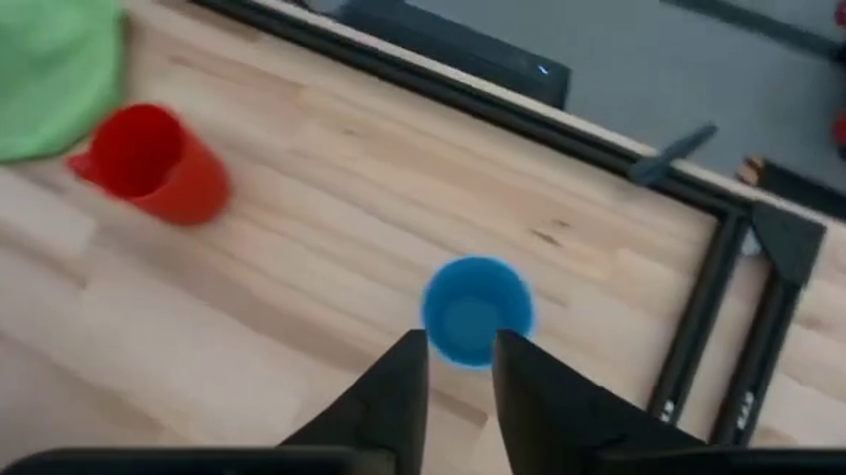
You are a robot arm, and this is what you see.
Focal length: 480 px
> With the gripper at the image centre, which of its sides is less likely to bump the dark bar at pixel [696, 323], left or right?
left
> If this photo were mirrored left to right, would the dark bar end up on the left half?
yes
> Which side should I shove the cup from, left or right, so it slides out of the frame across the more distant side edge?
left
